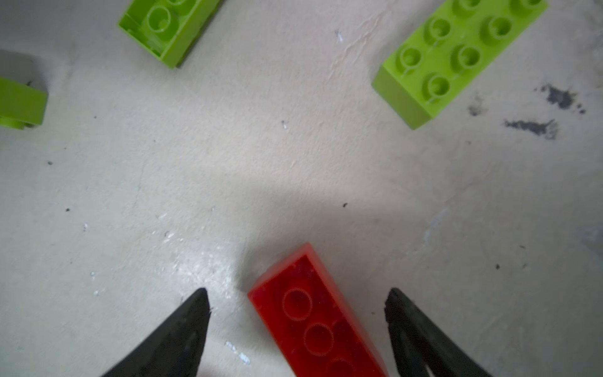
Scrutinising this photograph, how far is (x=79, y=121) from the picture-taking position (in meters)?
0.125

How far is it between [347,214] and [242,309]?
7.4 centimetres

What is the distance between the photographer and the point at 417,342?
7.2 centimetres

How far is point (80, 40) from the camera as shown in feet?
0.416

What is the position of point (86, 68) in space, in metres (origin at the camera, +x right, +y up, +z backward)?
(-0.126, 0.065, -0.126)

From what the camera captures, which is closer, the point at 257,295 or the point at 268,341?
the point at 257,295

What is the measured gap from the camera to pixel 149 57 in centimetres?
12.2

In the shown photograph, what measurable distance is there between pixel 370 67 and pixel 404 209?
7.1 cm

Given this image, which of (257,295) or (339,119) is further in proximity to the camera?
(339,119)

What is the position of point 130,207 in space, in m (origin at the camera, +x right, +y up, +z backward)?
(-0.096, -0.012, -0.121)

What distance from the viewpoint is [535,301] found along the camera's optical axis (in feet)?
0.334

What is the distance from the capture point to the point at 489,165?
105 mm

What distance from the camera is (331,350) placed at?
0.277 ft

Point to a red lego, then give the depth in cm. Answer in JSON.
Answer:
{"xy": [313, 326], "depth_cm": 8.5}

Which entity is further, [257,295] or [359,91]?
[359,91]

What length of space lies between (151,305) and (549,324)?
203 mm

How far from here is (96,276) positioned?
0.399ft
